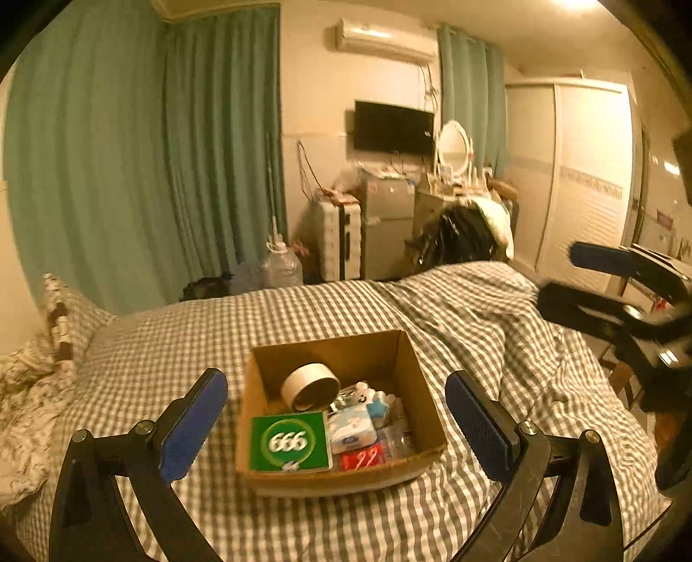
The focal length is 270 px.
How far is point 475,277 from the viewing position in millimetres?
647

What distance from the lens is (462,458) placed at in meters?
0.303

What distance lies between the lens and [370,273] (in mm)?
2043

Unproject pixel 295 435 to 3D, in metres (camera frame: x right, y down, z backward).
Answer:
(-0.047, 0.158, -0.273)

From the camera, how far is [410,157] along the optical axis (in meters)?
2.039

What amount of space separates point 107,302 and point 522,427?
1.316m

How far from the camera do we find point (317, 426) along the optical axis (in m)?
0.283

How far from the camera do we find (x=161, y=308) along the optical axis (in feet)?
2.035

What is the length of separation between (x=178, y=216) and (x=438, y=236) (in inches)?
74.25

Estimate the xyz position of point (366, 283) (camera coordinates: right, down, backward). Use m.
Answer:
(0.080, -0.035, -0.704)

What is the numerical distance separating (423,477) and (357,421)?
5.21 inches

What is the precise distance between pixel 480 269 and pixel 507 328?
29.7 centimetres

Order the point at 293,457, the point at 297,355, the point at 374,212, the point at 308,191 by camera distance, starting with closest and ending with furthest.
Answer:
1. the point at 293,457
2. the point at 297,355
3. the point at 374,212
4. the point at 308,191

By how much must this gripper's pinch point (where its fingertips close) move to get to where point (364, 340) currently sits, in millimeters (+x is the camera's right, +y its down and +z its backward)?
(40, 26, -241)

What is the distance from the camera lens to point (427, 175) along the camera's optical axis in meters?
1.997

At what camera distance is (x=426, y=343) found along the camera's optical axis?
498 millimetres

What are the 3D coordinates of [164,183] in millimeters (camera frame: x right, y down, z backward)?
(-1301, -851, -1575)

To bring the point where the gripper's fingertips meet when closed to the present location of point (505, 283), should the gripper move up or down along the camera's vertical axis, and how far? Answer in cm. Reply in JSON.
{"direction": "up", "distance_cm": 6.7}

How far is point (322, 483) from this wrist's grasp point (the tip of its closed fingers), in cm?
17.5

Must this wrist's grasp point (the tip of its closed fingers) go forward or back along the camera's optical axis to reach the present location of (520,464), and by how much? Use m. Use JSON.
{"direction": "back", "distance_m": 0.079}

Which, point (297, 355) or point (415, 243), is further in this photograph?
point (415, 243)

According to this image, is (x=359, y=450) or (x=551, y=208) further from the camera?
(x=551, y=208)

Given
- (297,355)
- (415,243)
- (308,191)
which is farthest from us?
(308,191)

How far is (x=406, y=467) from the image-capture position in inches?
9.05

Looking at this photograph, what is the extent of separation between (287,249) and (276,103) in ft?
3.914

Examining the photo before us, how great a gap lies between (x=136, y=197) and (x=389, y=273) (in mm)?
1873
